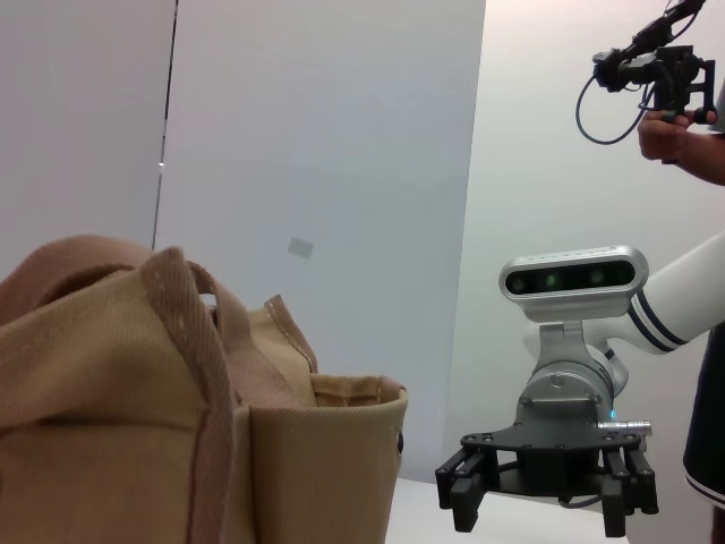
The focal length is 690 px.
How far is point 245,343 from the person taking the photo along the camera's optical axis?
0.38 m

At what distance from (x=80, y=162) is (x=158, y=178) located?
159 millimetres

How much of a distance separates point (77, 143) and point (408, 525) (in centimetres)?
56.6

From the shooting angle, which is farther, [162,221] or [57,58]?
[162,221]

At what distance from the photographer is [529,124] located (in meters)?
2.08

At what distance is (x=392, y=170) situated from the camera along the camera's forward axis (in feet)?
3.00

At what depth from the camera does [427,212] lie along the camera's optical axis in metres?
0.90

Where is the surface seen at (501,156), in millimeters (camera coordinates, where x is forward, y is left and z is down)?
(2096, -443, -359)

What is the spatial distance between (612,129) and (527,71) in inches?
12.04

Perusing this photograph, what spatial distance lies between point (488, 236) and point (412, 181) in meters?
1.22

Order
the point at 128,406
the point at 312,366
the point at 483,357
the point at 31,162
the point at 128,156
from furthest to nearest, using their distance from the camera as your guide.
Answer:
the point at 483,357 → the point at 128,156 → the point at 31,162 → the point at 312,366 → the point at 128,406

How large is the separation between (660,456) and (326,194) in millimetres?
1359

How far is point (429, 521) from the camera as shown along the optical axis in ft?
2.37

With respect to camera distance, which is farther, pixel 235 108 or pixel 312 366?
pixel 235 108

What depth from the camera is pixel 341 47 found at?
0.94 metres

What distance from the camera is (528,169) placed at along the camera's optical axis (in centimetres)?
207.2

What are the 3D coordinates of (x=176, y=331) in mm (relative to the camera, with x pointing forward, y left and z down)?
(193, 50, 16)

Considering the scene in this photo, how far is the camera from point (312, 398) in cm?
39.2

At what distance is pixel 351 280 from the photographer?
91.3 centimetres

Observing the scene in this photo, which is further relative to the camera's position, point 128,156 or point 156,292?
point 128,156

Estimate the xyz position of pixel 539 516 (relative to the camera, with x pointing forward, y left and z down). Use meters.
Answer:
(0.766, -0.203, 0.266)

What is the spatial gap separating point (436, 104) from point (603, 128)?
1.34m

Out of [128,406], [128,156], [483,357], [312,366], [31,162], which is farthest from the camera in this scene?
[483,357]
